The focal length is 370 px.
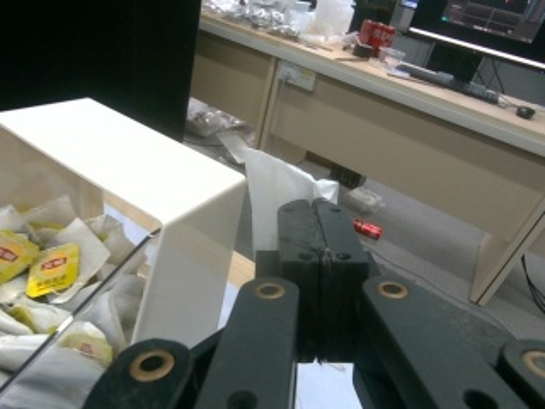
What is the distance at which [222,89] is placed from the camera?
1.76 metres

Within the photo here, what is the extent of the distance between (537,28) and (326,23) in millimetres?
815

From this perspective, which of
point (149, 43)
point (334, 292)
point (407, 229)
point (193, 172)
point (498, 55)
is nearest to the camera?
point (334, 292)

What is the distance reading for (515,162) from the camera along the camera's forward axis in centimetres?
125.4

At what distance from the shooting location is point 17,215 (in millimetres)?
215

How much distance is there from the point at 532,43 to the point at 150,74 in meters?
1.43

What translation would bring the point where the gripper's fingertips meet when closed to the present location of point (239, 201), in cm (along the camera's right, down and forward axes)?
(-2.8, -0.8, 10.0)

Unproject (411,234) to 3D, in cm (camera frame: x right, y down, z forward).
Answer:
(69.9, 15.0, 186.1)

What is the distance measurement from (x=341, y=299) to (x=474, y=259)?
1980 millimetres

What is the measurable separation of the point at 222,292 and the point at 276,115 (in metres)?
1.49

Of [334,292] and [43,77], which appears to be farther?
[43,77]

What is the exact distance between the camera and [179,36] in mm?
1257

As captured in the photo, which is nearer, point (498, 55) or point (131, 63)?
point (131, 63)

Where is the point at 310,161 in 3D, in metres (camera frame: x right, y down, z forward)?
(0.238, -0.269, 2.301)

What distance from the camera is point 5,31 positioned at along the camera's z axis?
1.01m

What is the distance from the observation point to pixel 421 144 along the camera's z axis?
138.9 cm

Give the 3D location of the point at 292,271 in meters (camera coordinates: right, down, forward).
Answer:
(0.004, 0.015, 0.080)

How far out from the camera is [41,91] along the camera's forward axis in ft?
3.77

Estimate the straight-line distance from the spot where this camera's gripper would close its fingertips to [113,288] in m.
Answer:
0.10

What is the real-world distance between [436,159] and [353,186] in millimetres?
741

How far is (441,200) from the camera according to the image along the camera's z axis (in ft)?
4.72

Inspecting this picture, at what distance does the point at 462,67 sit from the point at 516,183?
0.62m

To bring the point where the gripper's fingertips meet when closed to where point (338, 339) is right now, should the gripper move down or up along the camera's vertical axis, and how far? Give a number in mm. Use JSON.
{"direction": "down", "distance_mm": 23}

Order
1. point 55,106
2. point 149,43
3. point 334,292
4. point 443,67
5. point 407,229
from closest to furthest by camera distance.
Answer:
point 334,292 → point 55,106 → point 149,43 → point 443,67 → point 407,229

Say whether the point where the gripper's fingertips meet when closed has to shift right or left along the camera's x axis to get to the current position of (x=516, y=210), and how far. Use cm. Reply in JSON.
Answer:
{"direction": "right", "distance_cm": 86.7}

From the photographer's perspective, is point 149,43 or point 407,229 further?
point 407,229

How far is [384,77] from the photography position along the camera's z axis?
134.8 centimetres
